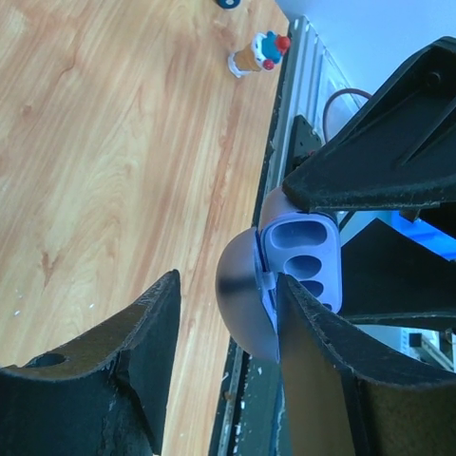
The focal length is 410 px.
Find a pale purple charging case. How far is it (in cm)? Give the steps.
Location: (293, 246)
Endpoints: (233, 339), (331, 218)
Size in the image = sqrt((331 - 233)^2 + (339 - 218)^2) = 156 px
Physical size: about 5.7 cm
Depth = focal length * physical size / size in the image = 410 * 5.7 / 156 = 15.0 cm
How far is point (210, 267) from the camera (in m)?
0.41
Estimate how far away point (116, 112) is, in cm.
35.2
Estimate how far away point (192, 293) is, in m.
0.39
